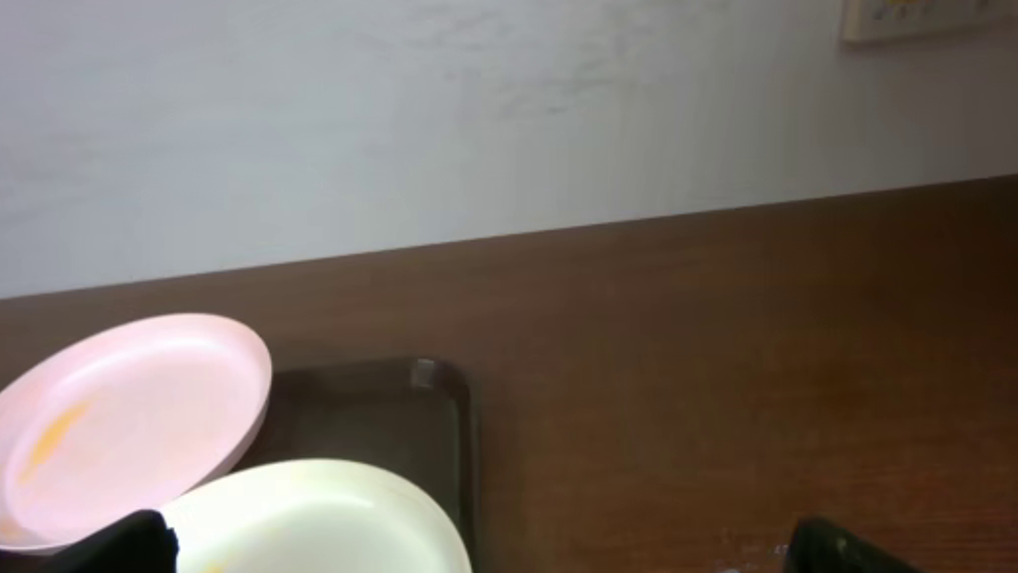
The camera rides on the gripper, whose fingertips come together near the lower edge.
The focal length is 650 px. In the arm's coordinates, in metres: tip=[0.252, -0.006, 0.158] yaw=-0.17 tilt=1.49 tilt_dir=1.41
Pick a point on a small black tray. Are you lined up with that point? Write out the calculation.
Small black tray: at (377, 413)
Spot straight below the gripper: below the picture
Error right in the picture ≈ -0.085 m
Error up in the picture ≈ 0.253 m
Picture right, in the arm's axes = (cos(yaw), sin(yaw)) = (cos(-0.17), sin(-0.17)) = (0.986, -0.169)
Picture up, in the arm's axes = (-sin(yaw), cos(yaw)) = (0.169, 0.986)
Move = error right × picture right + error up × picture up = -0.085 × (0.986, -0.169) + 0.253 × (0.169, 0.986) = (-0.041, 0.264) m
Target = tip + move = (0.252, -0.006) + (-0.041, 0.264) = (0.211, 0.258) m
Length of the move = √((-0.041)² + 0.264²) = 0.267 m
Lined up (within 0.02 m)? 0.267 ≥ 0.02, so no
